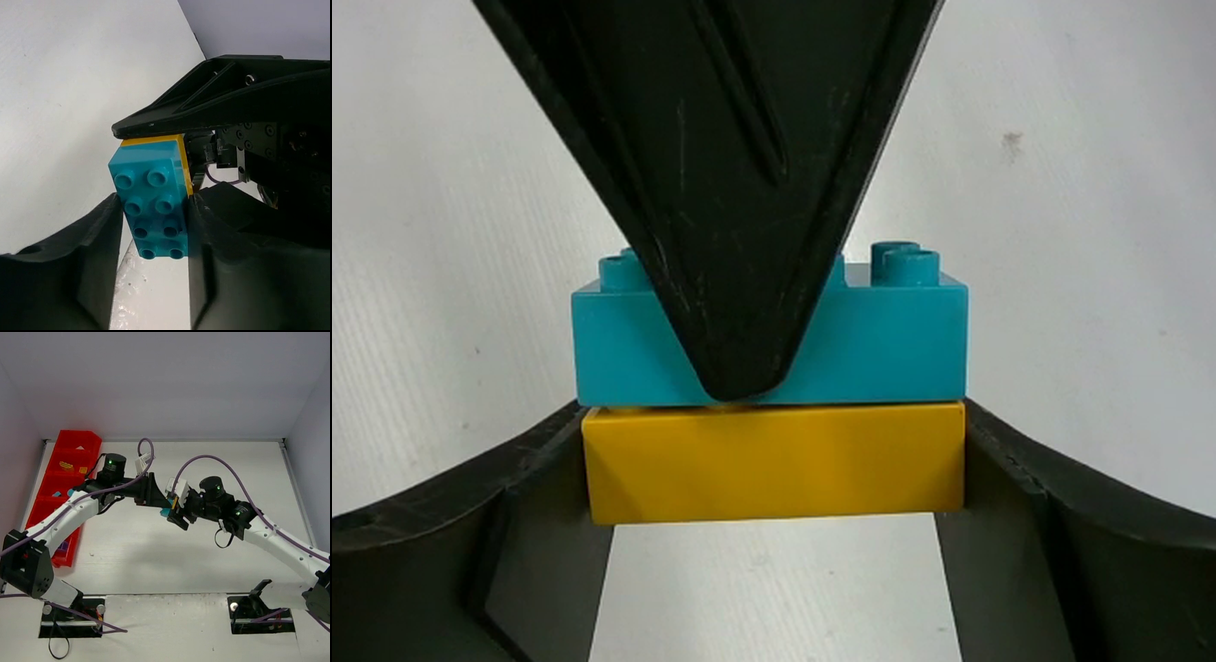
1. Find the distance between the yellow rectangular brick at <771, 461> and the camera.
[1] 4 cm
[2] 7 cm
[3] 3 cm
[4] 11 cm
4
2. What distance is the point at <417, 69> from the camera at?
[1] 34 cm
[2] 71 cm
1
3. Next, the distance between the point at <680, 47> and the yellow rectangular brick at <771, 461>.
7 cm
4. Quick one: depth of the point at <476, 26>?
[1] 35 cm
[2] 24 cm
1
5. How far from the camera would you say the point at <951, 148> is?
[1] 39 cm
[2] 20 cm
[3] 76 cm
[4] 151 cm
1
